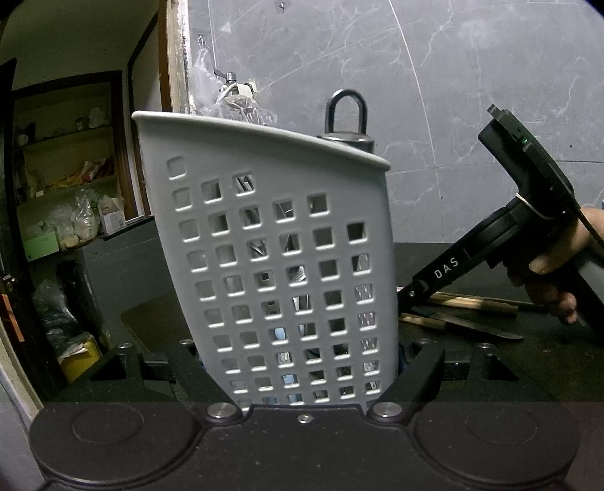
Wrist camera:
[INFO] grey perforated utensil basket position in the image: column 279, row 265
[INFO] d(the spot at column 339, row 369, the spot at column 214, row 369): 46 millimetres
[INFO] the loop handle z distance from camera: 530 millimetres
